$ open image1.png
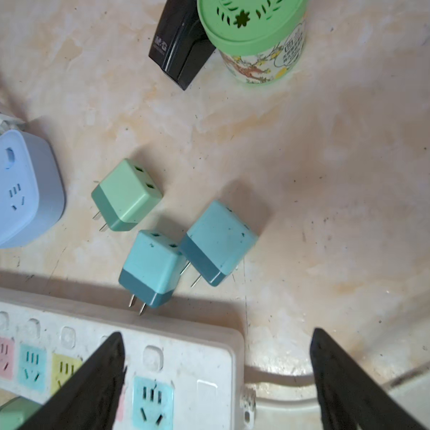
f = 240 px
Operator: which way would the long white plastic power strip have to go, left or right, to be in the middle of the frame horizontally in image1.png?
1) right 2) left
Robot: 1)
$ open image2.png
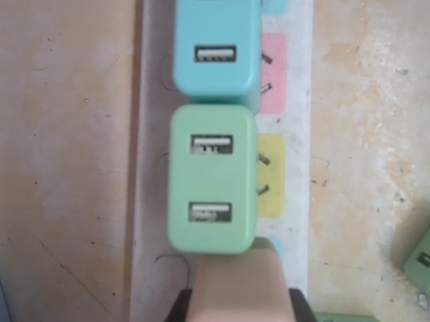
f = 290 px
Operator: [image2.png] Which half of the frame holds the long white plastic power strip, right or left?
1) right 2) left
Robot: 1)
